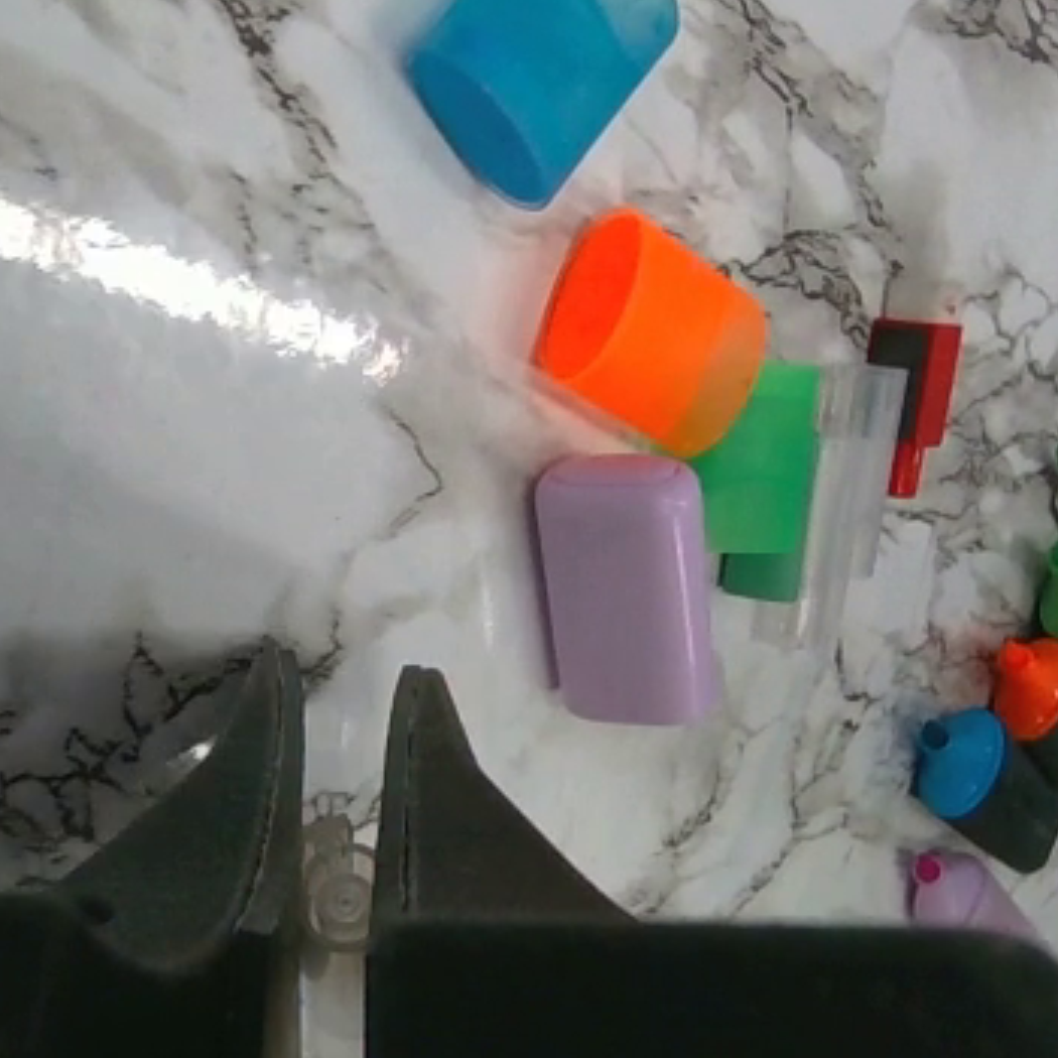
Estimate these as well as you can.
Judging by the image, how wide do you think the orange cap at 654,334 is? (in mm) A rough figure will do.

Roughly 34 millimeters.

What gripper opening do I need for the blue cap at 962,748? (in mm) A rough figure will do.

Around 19 millimeters, I'd say.

depth from camera for the orange cap at 654,334
(in mm) A rough figure will do.

It's roughly 162 millimeters from the lens.

Compute the norm of the vector from the orange cap at 654,334 to the blue cap at 962,748. (in mm) A rough figure will do.

Just about 155 millimeters.

